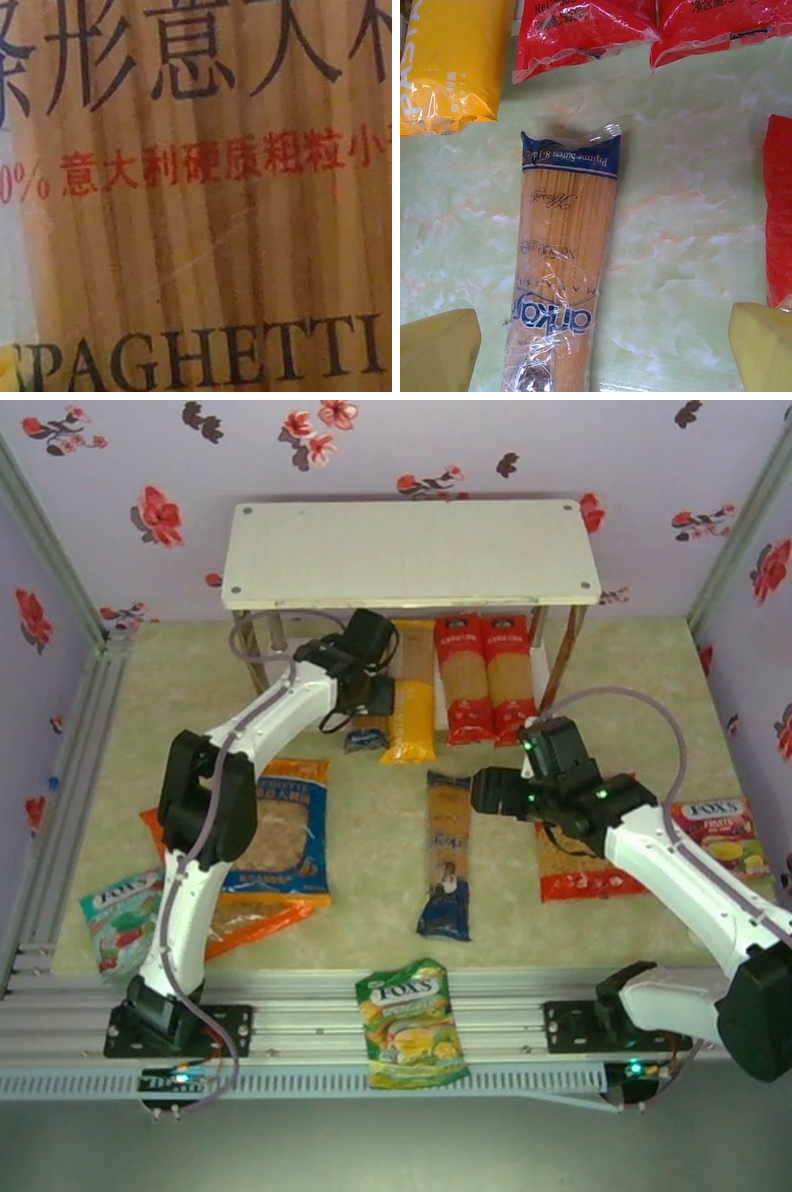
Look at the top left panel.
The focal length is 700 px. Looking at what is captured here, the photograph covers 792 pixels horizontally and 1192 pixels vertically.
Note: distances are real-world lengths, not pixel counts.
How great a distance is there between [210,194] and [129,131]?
1.1 cm

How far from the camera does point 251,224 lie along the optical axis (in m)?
0.07

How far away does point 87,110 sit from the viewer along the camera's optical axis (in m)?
0.07

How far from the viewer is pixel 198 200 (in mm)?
72

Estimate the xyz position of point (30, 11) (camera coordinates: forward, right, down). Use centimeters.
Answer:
(7.1, -1.7, -1.9)

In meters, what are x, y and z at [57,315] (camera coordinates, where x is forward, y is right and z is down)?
(0.074, -0.014, 0.012)

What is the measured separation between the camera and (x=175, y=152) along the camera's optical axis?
0.234 feet

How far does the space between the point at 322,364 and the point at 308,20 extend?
0.04 meters

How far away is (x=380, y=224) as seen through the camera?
70 millimetres

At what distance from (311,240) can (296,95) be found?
0.01m

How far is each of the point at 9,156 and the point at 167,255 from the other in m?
0.02

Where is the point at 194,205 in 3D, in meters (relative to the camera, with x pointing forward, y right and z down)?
(0.072, 0.000, 0.001)

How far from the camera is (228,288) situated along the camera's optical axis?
72mm

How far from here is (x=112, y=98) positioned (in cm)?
7.1

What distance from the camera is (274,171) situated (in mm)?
71

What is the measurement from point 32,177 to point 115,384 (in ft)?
0.07

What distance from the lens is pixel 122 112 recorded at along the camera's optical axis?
0.07m
